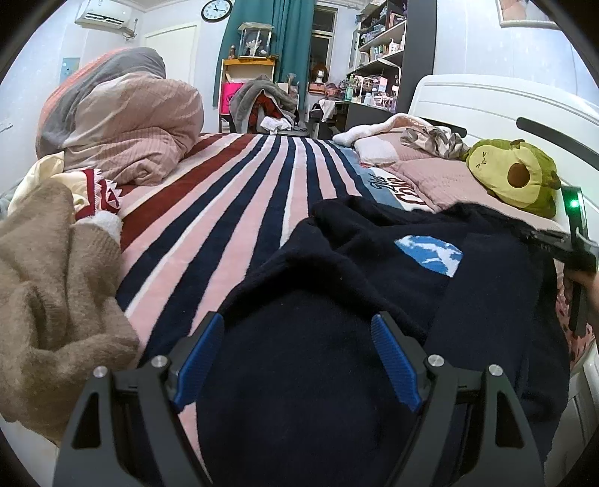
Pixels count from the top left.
Q1. Is the navy fleece sweater near column 337, row 318 less than 30cm out from the lens? Yes or no?
A1. Yes.

Q2. What's the range from the camera to the striped blanket near column 232, row 195? No need to be exact. Reply in plain English.
A2. Around 42cm.

Q3. Is the point at column 416, row 100 or is the point at column 198, row 436 the farther one from the camera? Reply in plain English.
A3. The farther one is the point at column 416, row 100.

Q4. Estimate the camera's range to the point at column 407, row 81. No need to be exact. Reply in plain English.
A4. I'd estimate 109cm.

Q5. Tell me how far into the scene the point at column 236, row 232 sits, measured from the camera. No need to be exact. Reply in plain English.
A5. It's 31cm away.

